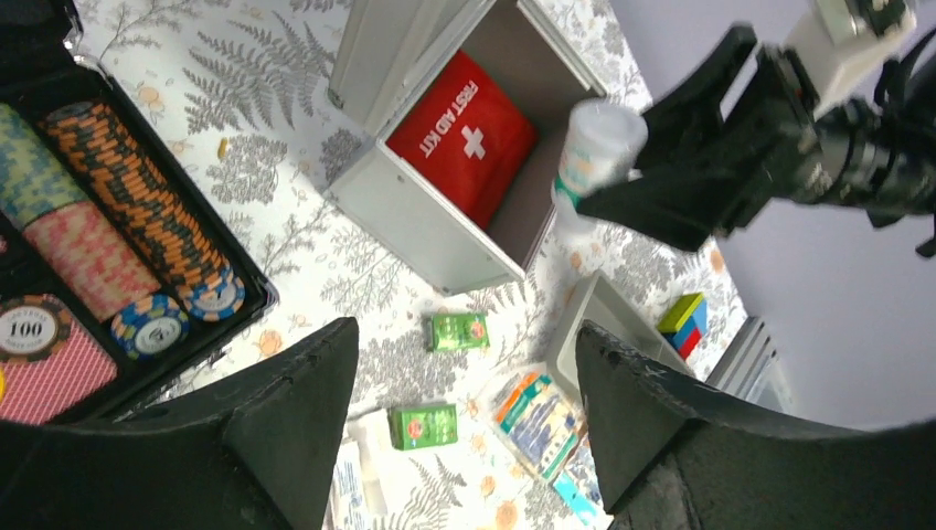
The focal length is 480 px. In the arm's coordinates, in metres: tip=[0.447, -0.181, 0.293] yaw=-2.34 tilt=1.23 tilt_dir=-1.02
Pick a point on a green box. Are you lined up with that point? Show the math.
Green box: pixel (424, 425)
Spot straight below the gripper: (264, 373)
Error right in the image ≈ 0.137 m
Error up in the image ≈ -0.040 m
Image right, in the arm's axes = (cos(yaw), sin(yaw)) = (cos(-2.34), sin(-2.34)) = (-0.696, -0.718)
Image up, in the arm's axes = (-sin(yaw), cos(yaw)) = (0.718, -0.696)
Move = error right × image right + error up × image up = 0.137 × (-0.696, -0.718) + (-0.040) × (0.718, -0.696) = (-0.124, -0.071) m
Goal = tip + move = (0.447, -0.181) + (-0.124, -0.071) = (0.323, -0.252) m
Distance to move = √((-0.124)² + (-0.071)²) = 0.143 m
Lined up (within 0.02 m)? 0.143 ≥ 0.02, so no
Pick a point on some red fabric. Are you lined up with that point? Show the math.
Red fabric: pixel (463, 138)
Spot straight below the gripper: (264, 373)
Error right in the image ≈ 0.153 m
Error up in the image ≈ 0.237 m
Image right, in the arm's axes = (cos(yaw), sin(yaw)) = (cos(-2.34), sin(-2.34)) = (-0.696, -0.718)
Image up, in the arm's axes = (-sin(yaw), cos(yaw)) = (0.718, -0.696)
Move = error right × image right + error up × image up = 0.153 × (-0.696, -0.718) + 0.237 × (0.718, -0.696) = (0.064, -0.275) m
Goal = tip + move = (0.447, -0.181) + (0.064, -0.275) = (0.511, -0.456) m
Distance to move = √(0.064² + (-0.275)²) = 0.282 m
Lined up (within 0.02 m)? 0.282 ≥ 0.02, so no
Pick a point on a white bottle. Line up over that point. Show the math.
White bottle: pixel (606, 138)
Spot straight below the gripper: (264, 373)
Error right in the image ≈ 0.116 m
Error up in the image ≈ 0.123 m
Image right, in the arm's axes = (cos(yaw), sin(yaw)) = (cos(-2.34), sin(-2.34)) = (-0.696, -0.718)
Image up, in the arm's axes = (-sin(yaw), cos(yaw)) = (0.718, -0.696)
Move = error right × image right + error up × image up = 0.116 × (-0.696, -0.718) + 0.123 × (0.718, -0.696) = (0.008, -0.169) m
Goal = tip + move = (0.447, -0.181) + (0.008, -0.169) = (0.455, -0.350) m
Distance to move = √(0.008² + (-0.169)²) = 0.169 m
Lined up before the move (within 0.02 m)? 0.169 ≥ 0.02, so no
